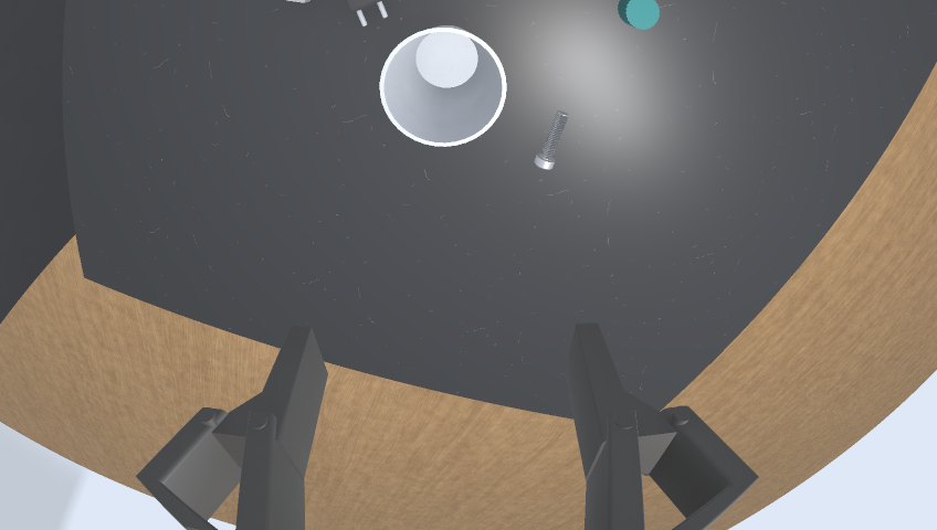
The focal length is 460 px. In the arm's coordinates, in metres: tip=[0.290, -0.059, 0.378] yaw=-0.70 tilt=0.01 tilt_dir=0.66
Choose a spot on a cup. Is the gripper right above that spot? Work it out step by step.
Cup: at (443, 86)
Where the gripper would land: (454, 76)
Error right in the image ≈ -0.009 m
Error up in the image ≈ -0.011 m
Image right, in the arm's axes = (cos(yaw), sin(yaw)) = (cos(-0.70), sin(-0.70)) = (0.765, -0.644)
Image up, in the arm's axes = (-sin(yaw), cos(yaw)) = (0.644, 0.765)
Move = error right * image right + error up * image up = -0.009 * (0.765, -0.644) + (-0.011) * (0.644, 0.765) = (-0.014, -0.003) m
Target = tip + move = (0.290, -0.059) + (-0.014, -0.003) = (0.276, -0.062) m
Distance to move = sqrt((-0.014)^2 + (-0.003)^2) = 0.014 m
Lined up (within 0.02 m)? 0.014 < 0.02, so yes
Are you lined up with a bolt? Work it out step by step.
Bolt: at (551, 141)
Where the gripper would land: (454, 76)
Error right in the image ≈ 0.089 m
Error up in the image ≈ -0.061 m
Image right, in the arm's axes = (cos(yaw), sin(yaw)) = (cos(-0.70), sin(-0.70)) = (0.765, -0.644)
Image up, in the arm's axes = (-sin(yaw), cos(yaw)) = (0.644, 0.765)
Move = error right * image right + error up * image up = 0.089 * (0.765, -0.644) + (-0.061) * (0.644, 0.765) = (0.029, -0.104) m
Target = tip + move = (0.290, -0.059) + (0.029, -0.104) = (0.319, -0.163) m
Distance to move = sqrt(0.029^2 + (-0.104)^2) = 0.108 m
Lined up (within 0.02 m)? 0.108 >= 0.02, so no
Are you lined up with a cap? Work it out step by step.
Cap: at (639, 12)
Where the gripper would land: (454, 76)
Error right in the image ≈ 0.155 m
Error up in the image ≈ 0.067 m
Image right, in the arm's axes = (cos(yaw), sin(yaw)) = (cos(-0.70), sin(-0.70)) = (0.765, -0.644)
Image up, in the arm's axes = (-sin(yaw), cos(yaw)) = (0.644, 0.765)
Move = error right * image right + error up * image up = 0.155 * (0.765, -0.644) + 0.067 * (0.644, 0.765) = (0.162, -0.049) m
Target = tip + move = (0.290, -0.059) + (0.162, -0.049) = (0.452, -0.108) m
Distance to move = sqrt(0.162^2 + (-0.049)^2) = 0.169 m
Lined up (within 0.02 m)? 0.169 >= 0.02, so no
